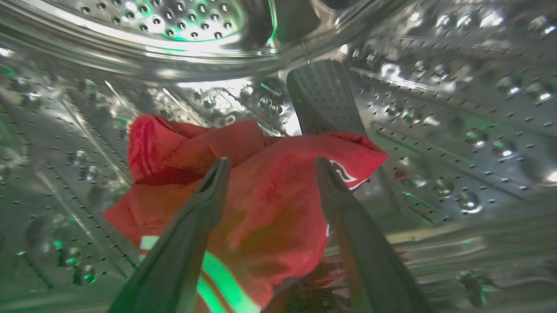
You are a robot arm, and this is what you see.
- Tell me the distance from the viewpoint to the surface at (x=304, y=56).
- Close to 29.3 cm.
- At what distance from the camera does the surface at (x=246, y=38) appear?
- The camera is 27.4 cm from the surface at (x=246, y=38).
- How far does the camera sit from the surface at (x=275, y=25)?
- Roughly 26.6 cm.
